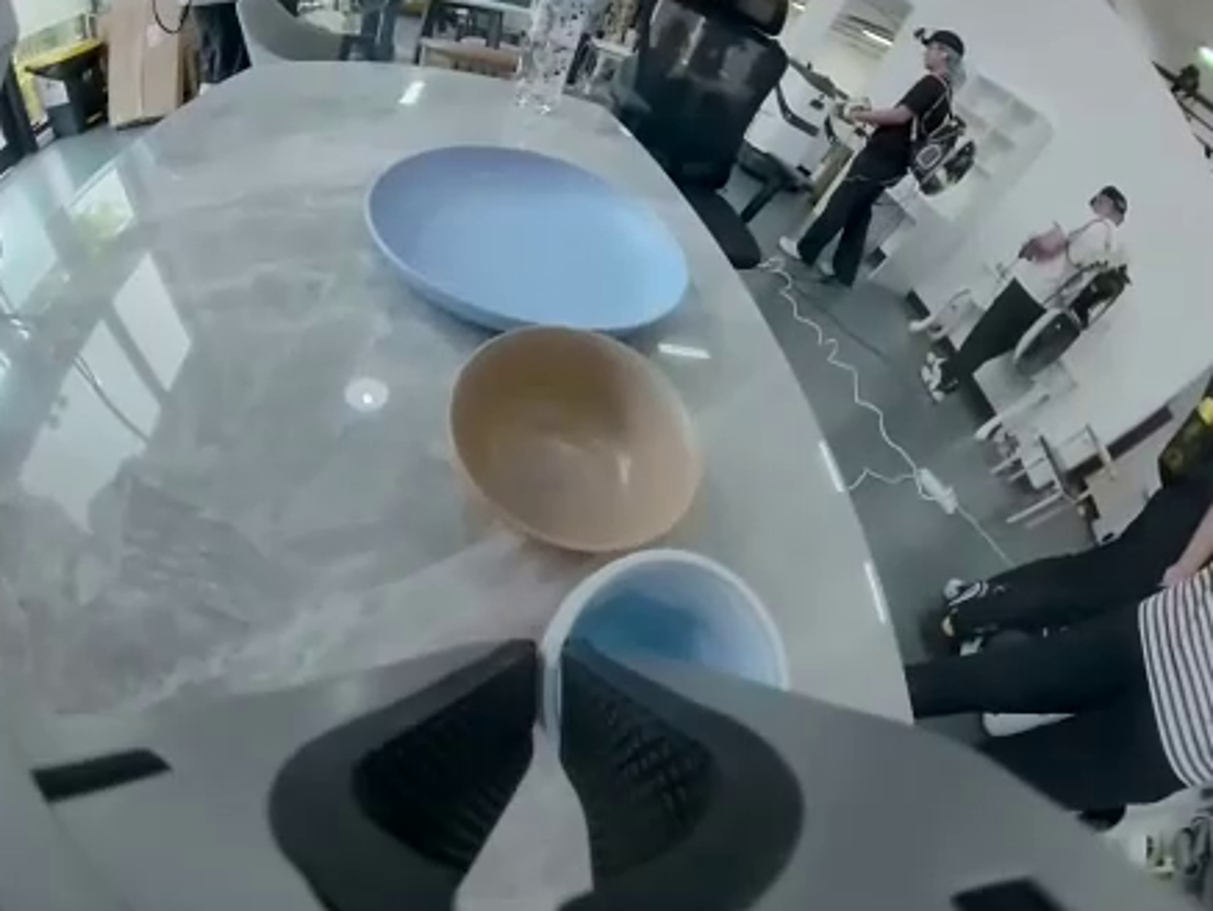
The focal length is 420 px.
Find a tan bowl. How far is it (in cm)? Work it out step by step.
Pixel: (578, 434)
Opposite edges: (575, 331), (575, 551)
Size in pixels = 551 - 331 = 220 px
True size ~ 11.3 cm
Depth = focal length * true size / size in pixels = 420 * 11.3 / 220 = 21.6 cm
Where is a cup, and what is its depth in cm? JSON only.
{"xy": [678, 620], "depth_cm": 12.9}
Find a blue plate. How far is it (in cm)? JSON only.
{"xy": [526, 234], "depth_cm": 34.1}
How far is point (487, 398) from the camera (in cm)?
20.7
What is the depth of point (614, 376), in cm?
22.7
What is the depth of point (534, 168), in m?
0.350
